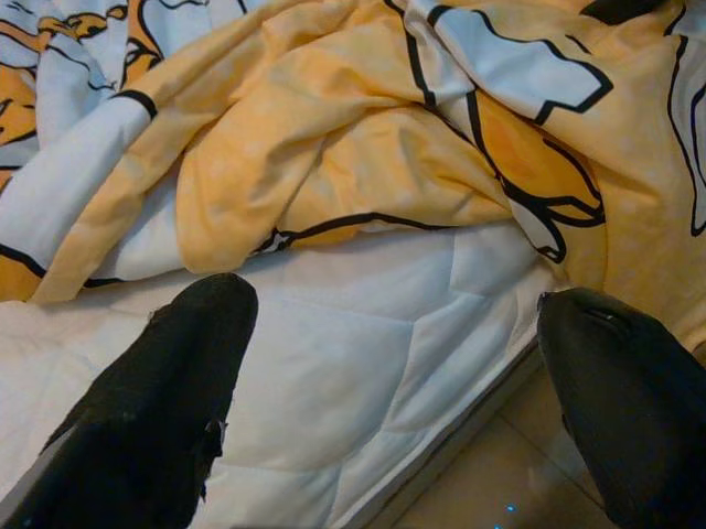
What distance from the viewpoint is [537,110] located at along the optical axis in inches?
10.92

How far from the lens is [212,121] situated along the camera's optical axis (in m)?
0.292

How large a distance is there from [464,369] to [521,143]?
0.590 feet

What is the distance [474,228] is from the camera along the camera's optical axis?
0.323 meters

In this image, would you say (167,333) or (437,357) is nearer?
(167,333)

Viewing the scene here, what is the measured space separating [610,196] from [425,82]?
140 mm

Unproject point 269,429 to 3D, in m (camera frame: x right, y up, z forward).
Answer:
(-0.056, -0.106, 0.293)

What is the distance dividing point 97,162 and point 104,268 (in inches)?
2.64

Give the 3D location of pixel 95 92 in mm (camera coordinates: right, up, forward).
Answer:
(-228, 152, 393)

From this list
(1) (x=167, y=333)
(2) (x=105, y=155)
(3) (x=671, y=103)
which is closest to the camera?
(1) (x=167, y=333)

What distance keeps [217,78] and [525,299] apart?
10.83 inches

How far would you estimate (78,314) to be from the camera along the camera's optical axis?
313 millimetres

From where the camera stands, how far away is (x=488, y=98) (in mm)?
285

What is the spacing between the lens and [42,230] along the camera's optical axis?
0.871ft

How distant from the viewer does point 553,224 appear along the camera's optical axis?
0.995 ft

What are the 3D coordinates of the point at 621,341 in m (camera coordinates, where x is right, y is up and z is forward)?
(0.044, -0.013, 0.076)

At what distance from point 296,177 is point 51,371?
0.685 feet

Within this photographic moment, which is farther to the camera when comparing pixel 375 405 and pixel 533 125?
pixel 375 405

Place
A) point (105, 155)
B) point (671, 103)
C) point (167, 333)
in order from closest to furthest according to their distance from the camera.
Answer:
point (167, 333) < point (105, 155) < point (671, 103)

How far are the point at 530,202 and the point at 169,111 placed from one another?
0.778 ft

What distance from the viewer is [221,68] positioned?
0.294m

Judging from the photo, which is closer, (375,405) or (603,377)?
(603,377)

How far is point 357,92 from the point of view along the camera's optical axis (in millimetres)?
282
